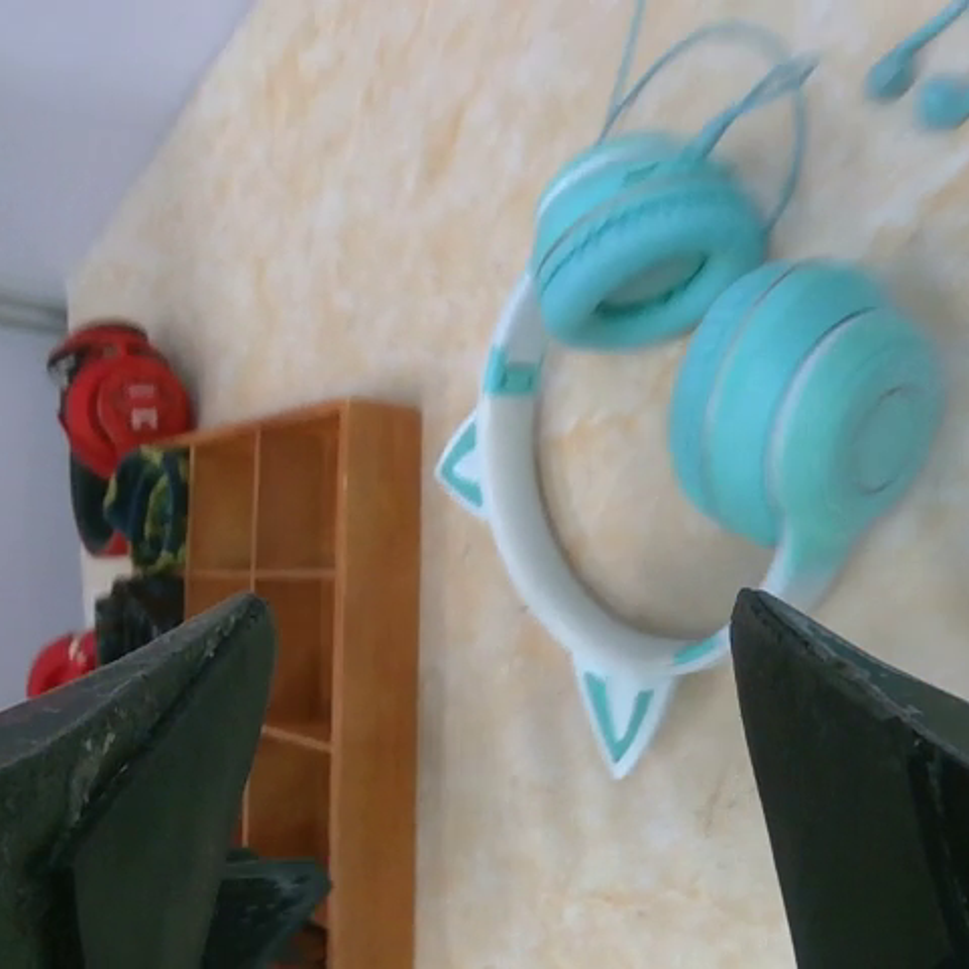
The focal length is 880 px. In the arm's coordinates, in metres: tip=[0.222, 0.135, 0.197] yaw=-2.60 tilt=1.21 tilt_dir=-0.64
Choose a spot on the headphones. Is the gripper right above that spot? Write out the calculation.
Headphones: at (806, 388)
Spot straight below the gripper: (924, 629)
Error right in the picture ≈ 0.002 m
Error up in the picture ≈ 0.063 m
Picture right, in the arm's axes = (cos(yaw), sin(yaw)) = (cos(-2.60), sin(-2.60)) = (-0.857, -0.516)
Picture up, in the arm's axes = (-sin(yaw), cos(yaw)) = (0.516, -0.857)
Move = error right × picture right + error up × picture up = 0.002 × (-0.857, -0.516) + 0.063 × (0.516, -0.857) = (0.031, -0.055) m
New position = tip + move = (0.222, 0.135) + (0.031, -0.055) = (0.253, 0.080) m
Distance to move = √(0.031² + (-0.055)²) = 0.063 m
Lined up (within 0.02 m)? 0.063 ≥ 0.02, so no
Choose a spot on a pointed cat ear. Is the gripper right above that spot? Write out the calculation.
Pointed cat ear: at (457, 465)
Spot straight below the gripper: (924, 629)
Error right in the picture ≈ -0.202 m
Error up in the picture ≈ 0.079 m
Picture right, in the arm's axes = (cos(yaw), sin(yaw)) = (cos(-2.60), sin(-2.60)) = (-0.857, -0.516)
Picture up, in the arm's axes = (-sin(yaw), cos(yaw)) = (0.516, -0.857)
Move = error right × picture right + error up × picture up = -0.202 × (-0.857, -0.516) + 0.079 × (0.516, -0.857) = (0.214, 0.037) m
New position = tip + move = (0.222, 0.135) + (0.214, 0.037) = (0.436, 0.172) m
Distance to move = √(0.214² + 0.037²) = 0.217 m
Lined up (within 0.02 m)? 0.217 ≥ 0.02, so no
